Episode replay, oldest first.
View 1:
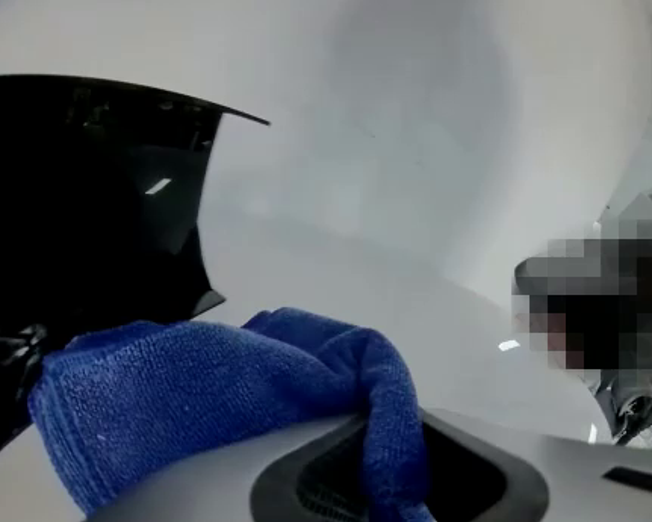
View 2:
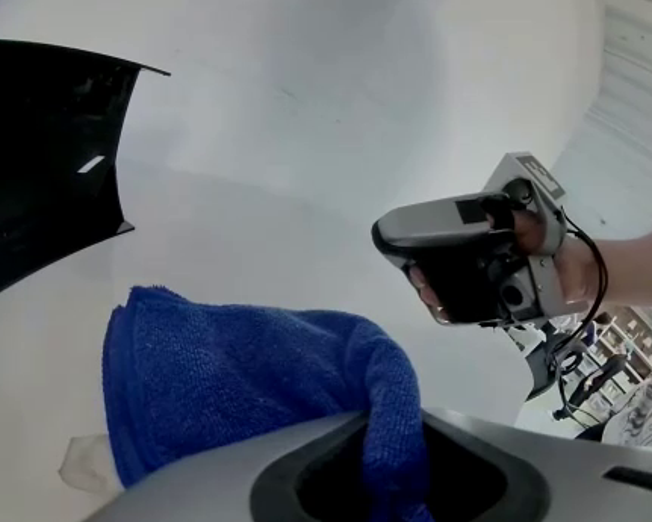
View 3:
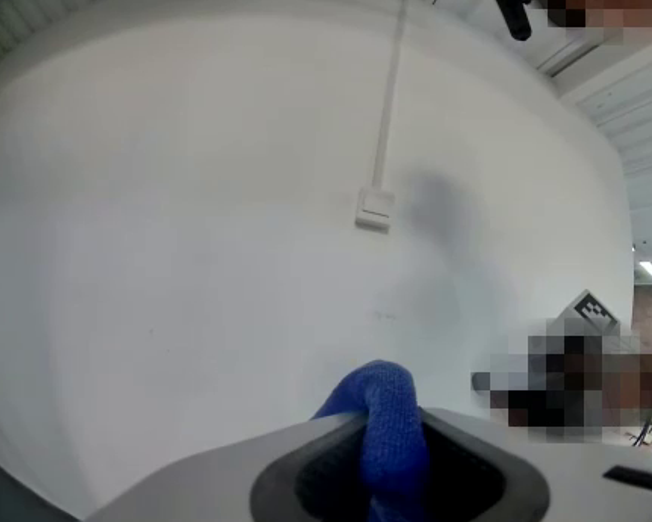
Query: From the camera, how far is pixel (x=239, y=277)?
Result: 535 mm
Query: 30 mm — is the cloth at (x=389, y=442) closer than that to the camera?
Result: no
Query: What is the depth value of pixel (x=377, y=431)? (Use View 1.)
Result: 74 mm
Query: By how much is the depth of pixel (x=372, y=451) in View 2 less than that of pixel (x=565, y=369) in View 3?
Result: 66 mm
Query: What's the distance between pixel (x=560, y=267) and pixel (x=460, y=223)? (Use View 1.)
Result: 422 mm
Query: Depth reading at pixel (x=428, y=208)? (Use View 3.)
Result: 589 mm
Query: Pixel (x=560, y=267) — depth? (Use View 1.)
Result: 91 mm
